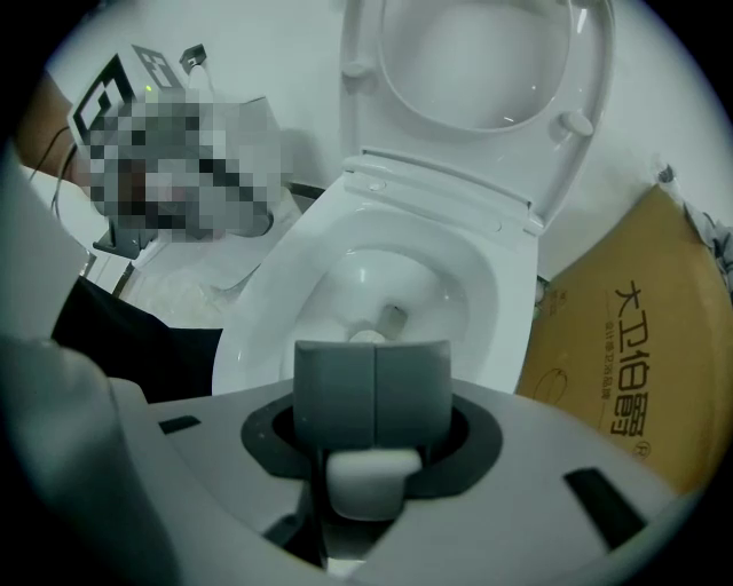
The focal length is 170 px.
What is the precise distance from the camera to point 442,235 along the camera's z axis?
0.26 meters

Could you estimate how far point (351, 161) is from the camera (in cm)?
28.2

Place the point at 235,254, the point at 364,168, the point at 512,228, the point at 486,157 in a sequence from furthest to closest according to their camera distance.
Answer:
the point at 235,254
the point at 364,168
the point at 512,228
the point at 486,157

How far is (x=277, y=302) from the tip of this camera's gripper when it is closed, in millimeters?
166

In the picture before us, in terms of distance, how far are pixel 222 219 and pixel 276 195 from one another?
75.3 centimetres

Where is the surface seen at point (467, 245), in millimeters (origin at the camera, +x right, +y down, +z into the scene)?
(144, -62, 233)

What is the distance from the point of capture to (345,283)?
13.94 inches

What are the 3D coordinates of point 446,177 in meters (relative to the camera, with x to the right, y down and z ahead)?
(0.121, -0.177, 0.239)

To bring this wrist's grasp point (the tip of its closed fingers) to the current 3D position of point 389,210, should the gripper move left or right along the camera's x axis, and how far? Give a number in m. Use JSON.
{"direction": "right", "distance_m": 0.038}

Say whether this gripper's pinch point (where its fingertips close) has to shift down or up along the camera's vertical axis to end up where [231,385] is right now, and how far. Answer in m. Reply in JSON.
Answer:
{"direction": "down", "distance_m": 0.064}

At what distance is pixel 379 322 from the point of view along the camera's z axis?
45.6cm

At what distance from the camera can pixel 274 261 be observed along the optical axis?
22.5cm

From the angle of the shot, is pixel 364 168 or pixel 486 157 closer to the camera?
pixel 486 157

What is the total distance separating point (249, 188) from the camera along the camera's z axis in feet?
0.44

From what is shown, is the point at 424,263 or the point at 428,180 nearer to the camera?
the point at 428,180

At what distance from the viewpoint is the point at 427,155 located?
229 mm

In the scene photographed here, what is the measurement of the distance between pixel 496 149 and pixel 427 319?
34.8 centimetres

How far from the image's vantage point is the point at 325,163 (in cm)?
70.8

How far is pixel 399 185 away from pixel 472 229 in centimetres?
13.7

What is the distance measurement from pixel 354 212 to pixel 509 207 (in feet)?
0.81

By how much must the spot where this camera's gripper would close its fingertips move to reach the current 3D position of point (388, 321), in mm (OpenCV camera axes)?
(56, 40, 360)

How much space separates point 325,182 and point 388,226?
0.74m

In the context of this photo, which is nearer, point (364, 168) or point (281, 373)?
point (281, 373)

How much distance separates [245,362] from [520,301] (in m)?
0.35

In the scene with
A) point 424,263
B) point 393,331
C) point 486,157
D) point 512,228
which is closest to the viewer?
point 486,157

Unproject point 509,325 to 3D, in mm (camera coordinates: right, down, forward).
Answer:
(163, 45, 170)

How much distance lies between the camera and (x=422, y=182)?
245 mm
